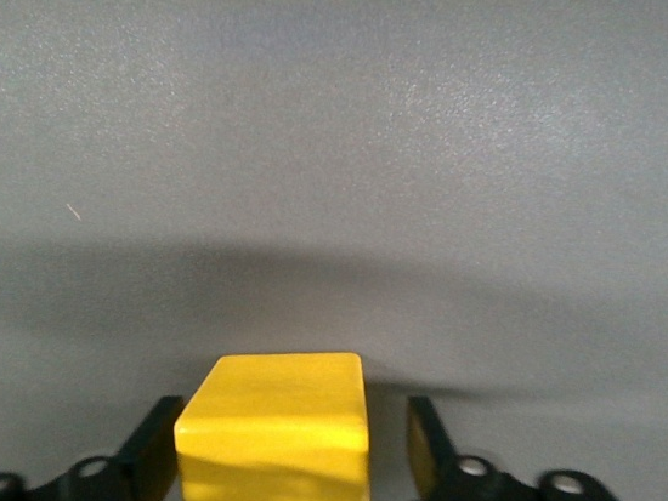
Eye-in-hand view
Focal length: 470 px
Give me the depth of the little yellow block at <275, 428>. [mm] Around 107 mm.
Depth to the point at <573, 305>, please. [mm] I'd say 161 mm.
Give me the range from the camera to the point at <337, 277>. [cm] I'd estimate 15.9 cm.
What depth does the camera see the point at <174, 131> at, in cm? The point at <174, 131> sits about 15.3 cm away.
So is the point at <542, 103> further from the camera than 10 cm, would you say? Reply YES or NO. YES
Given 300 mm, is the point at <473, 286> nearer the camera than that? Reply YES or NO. YES
